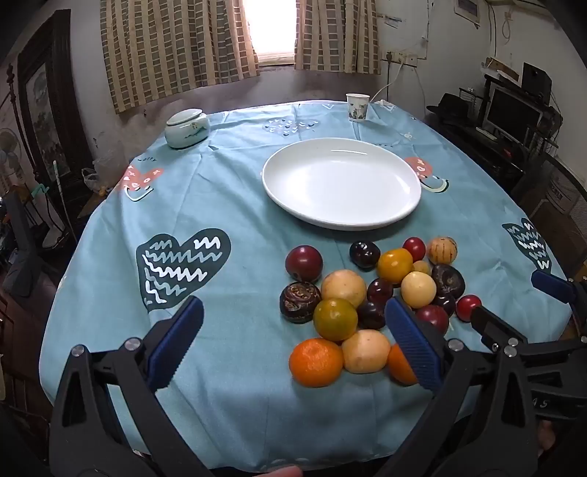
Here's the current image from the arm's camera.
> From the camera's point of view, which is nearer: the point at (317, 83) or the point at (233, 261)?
point at (233, 261)
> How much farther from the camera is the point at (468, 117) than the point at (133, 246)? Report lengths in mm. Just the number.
679
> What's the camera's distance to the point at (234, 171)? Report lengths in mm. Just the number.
417
